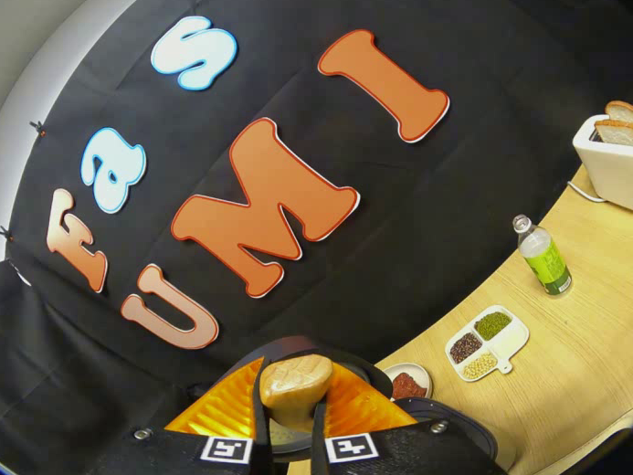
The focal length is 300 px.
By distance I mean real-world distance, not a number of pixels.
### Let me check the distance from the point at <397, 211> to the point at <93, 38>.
112.4 cm

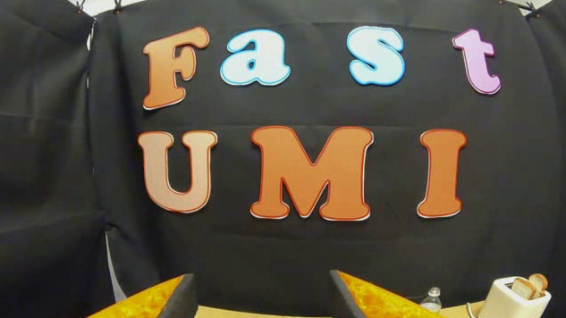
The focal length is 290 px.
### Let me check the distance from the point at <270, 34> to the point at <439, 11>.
64.5 cm

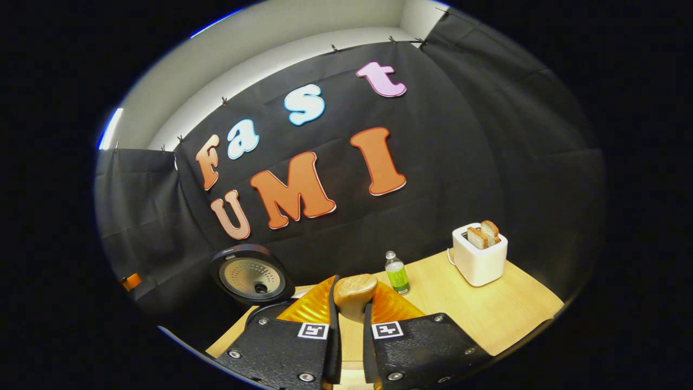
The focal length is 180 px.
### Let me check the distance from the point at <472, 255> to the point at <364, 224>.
47.1 cm

